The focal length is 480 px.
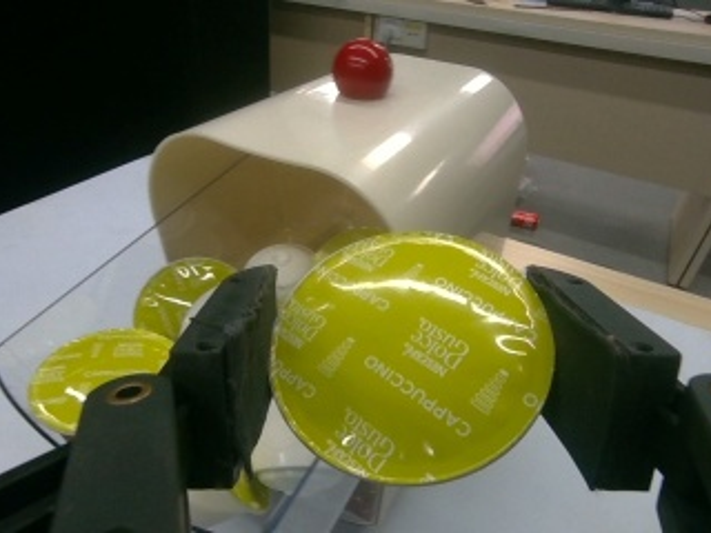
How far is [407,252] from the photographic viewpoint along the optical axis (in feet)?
0.275

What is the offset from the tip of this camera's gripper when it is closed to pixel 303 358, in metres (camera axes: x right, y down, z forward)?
(-0.017, 0.008, -0.036)

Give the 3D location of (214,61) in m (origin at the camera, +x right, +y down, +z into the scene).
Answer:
(-0.385, -0.562, 1.314)

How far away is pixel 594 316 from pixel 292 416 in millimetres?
49

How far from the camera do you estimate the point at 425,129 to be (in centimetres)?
18.6

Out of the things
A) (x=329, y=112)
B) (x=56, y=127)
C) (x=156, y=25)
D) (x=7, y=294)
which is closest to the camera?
(x=329, y=112)

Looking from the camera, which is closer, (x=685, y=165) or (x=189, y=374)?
(x=189, y=374)

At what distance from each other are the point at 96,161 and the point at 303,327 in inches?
47.34

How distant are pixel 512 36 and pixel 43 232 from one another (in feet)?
4.837

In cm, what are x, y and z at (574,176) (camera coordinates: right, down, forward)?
(104.3, -42.9, 229.5)

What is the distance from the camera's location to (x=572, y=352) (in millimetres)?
77

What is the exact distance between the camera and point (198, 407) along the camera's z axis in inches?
2.73

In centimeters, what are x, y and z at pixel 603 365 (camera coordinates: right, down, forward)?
(3.6, 1.4, 6.9)

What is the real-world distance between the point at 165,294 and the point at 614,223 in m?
2.094

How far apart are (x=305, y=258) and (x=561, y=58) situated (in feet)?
5.076

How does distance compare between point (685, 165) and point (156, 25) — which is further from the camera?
point (685, 165)

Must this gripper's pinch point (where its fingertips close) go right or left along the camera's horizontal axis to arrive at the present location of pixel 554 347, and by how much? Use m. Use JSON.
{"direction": "right", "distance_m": 0.025}

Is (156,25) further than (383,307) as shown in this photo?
Yes

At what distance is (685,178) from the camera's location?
1.490 metres

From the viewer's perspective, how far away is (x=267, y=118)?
0.594ft

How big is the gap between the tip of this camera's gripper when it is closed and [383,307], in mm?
34

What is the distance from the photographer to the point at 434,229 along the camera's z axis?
0.550ft

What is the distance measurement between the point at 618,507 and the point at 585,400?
0.899 feet

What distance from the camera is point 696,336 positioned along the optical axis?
41.4 cm

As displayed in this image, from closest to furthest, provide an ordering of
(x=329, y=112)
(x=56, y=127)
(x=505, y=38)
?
(x=329, y=112) → (x=56, y=127) → (x=505, y=38)

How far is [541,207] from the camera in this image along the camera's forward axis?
2028mm

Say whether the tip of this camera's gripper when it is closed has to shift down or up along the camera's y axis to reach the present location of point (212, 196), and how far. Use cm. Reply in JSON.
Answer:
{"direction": "up", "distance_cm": 4.0}
